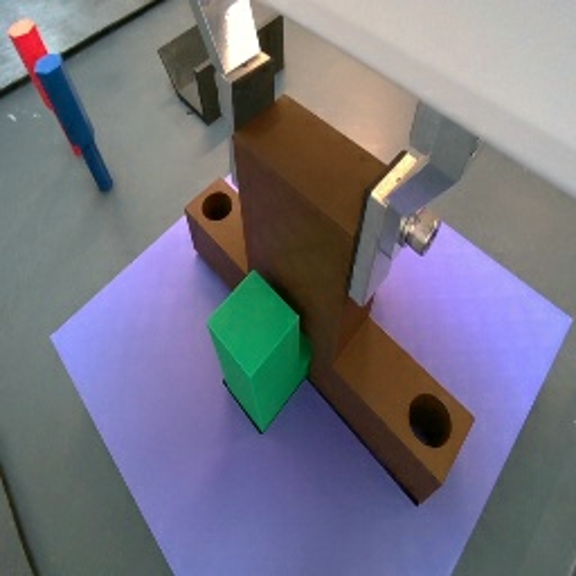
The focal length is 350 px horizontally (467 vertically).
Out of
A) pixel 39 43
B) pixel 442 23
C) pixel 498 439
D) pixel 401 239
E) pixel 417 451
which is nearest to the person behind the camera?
pixel 442 23

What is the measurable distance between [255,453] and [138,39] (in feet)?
1.55

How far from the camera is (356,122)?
381mm

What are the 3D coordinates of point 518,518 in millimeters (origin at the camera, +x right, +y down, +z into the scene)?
(145, 105, 214)

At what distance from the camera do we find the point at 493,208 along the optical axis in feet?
1.05

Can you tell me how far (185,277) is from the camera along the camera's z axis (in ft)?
0.78

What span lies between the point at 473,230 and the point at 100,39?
50.8 cm

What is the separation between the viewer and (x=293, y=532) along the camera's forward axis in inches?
6.66

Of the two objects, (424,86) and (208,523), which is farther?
(208,523)

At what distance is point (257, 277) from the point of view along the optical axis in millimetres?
171

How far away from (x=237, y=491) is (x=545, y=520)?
18.8cm

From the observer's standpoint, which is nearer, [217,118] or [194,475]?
[194,475]

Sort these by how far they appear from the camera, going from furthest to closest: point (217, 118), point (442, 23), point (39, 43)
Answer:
point (217, 118) → point (39, 43) → point (442, 23)

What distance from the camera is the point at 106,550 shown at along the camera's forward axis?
0.22 metres

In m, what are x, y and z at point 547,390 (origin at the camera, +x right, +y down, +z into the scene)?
(0.188, 0.053, 0.246)

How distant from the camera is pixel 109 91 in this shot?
432mm

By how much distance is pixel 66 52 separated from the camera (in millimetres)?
471

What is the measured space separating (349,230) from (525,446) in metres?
0.20

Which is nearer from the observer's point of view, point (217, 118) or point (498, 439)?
point (498, 439)

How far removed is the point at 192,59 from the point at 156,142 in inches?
3.75

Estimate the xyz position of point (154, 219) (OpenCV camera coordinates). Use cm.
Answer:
(-12.1, -5.1, 33.6)

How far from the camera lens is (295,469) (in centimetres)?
18.2

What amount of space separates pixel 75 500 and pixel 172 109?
1.043 feet
